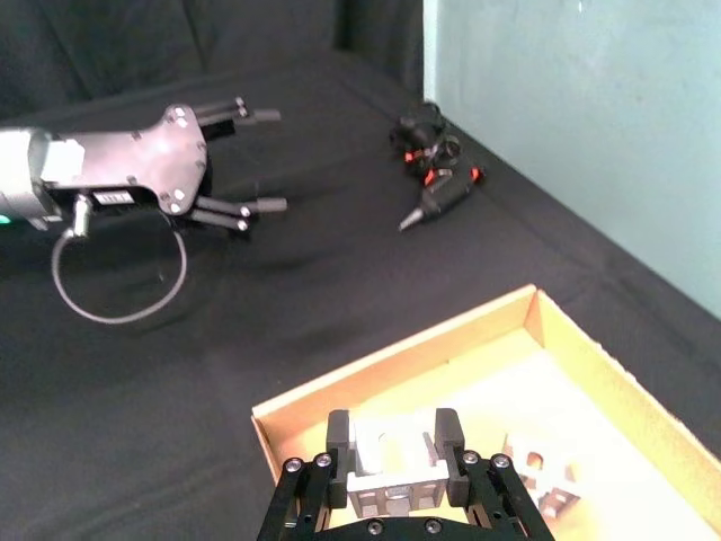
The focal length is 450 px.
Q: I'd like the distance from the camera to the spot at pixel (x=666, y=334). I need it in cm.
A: 32.3
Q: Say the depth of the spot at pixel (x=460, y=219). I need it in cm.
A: 42.0
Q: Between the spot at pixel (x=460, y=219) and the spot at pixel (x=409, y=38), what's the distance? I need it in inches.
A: 24.8
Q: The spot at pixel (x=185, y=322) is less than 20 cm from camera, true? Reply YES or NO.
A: NO.
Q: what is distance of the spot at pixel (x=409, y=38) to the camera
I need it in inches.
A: 35.0
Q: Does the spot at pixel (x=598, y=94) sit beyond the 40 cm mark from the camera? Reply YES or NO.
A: YES.
